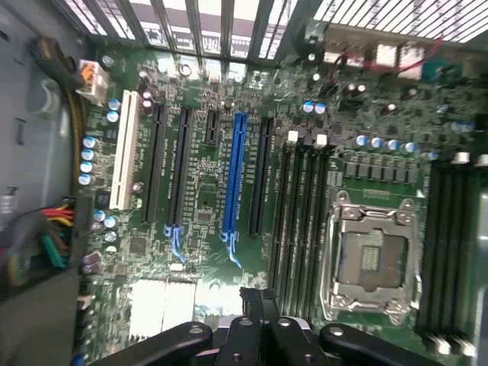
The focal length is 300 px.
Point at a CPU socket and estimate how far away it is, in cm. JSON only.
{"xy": [370, 266], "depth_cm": 23.8}
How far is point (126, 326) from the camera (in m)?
0.224
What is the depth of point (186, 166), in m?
0.229
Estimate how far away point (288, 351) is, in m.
0.080
